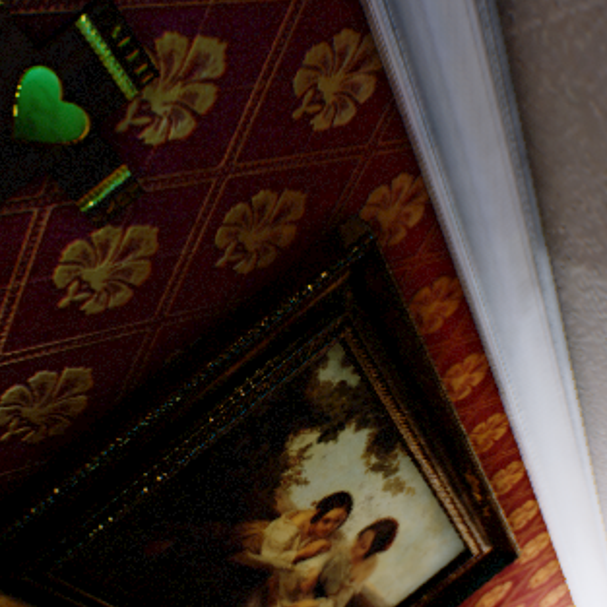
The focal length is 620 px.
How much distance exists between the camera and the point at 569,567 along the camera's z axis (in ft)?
10.4

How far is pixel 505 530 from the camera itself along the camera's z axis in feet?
8.26

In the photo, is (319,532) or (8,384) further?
(319,532)

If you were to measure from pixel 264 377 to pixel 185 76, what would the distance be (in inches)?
27.8

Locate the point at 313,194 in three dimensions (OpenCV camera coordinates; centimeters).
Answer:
(2, -24, 153)

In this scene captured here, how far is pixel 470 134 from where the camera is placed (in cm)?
158

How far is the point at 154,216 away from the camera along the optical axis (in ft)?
4.47

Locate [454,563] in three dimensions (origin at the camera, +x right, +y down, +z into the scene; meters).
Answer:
(0.66, 1.15, 2.57)

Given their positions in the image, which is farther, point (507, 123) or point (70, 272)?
point (507, 123)

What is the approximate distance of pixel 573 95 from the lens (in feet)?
4.47

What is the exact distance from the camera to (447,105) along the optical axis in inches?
60.4

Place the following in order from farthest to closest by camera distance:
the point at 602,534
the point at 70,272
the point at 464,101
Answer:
the point at 602,534, the point at 464,101, the point at 70,272

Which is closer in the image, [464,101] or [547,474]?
[464,101]

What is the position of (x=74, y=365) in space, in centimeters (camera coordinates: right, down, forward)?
(-52, 15, 141)

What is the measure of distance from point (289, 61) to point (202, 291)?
0.51m

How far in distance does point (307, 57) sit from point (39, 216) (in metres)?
0.63

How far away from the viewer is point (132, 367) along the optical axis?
148 centimetres

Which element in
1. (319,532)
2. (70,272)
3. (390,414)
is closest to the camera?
(70,272)

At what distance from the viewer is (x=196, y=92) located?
4.29 ft

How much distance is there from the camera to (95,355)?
4.67 feet

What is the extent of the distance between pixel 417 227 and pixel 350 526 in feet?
3.53

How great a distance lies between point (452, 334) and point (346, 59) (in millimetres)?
894

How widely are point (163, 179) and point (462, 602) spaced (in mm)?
2559
